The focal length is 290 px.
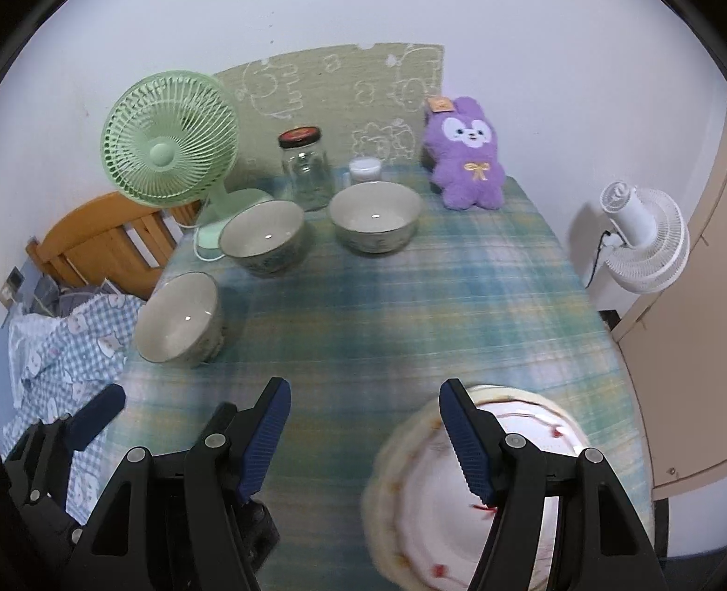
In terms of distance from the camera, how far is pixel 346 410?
27.2 cm

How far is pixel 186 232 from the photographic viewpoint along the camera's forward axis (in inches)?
19.91

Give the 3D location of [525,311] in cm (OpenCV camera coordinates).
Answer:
(20.9, 1.8, 32.8)

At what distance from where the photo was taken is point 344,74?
409 mm

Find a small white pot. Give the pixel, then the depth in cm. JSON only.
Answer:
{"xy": [365, 168], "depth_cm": 43.7}

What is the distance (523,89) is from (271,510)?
0.769 m

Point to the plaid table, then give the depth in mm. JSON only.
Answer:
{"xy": [436, 293], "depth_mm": 357}

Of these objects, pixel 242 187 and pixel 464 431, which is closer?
pixel 464 431

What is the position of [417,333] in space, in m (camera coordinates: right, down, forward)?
(0.062, 0.043, 0.323)

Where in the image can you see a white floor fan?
(646,237)

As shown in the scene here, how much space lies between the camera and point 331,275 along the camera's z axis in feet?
1.279

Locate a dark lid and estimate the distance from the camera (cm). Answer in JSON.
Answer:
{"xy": [300, 137], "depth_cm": 39.2}

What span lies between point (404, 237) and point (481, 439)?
316mm

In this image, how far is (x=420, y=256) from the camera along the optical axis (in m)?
0.402

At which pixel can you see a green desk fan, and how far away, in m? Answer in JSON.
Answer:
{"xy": [171, 139], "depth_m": 0.262}

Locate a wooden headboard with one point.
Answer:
(101, 242)

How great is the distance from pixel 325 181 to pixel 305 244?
120 mm

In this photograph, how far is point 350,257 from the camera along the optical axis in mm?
411

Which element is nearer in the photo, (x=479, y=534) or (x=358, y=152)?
(x=479, y=534)

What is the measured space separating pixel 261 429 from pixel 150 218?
0.763 m

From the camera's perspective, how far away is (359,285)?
37.5 cm

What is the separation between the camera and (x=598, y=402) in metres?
0.236

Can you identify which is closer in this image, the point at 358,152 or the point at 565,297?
the point at 565,297
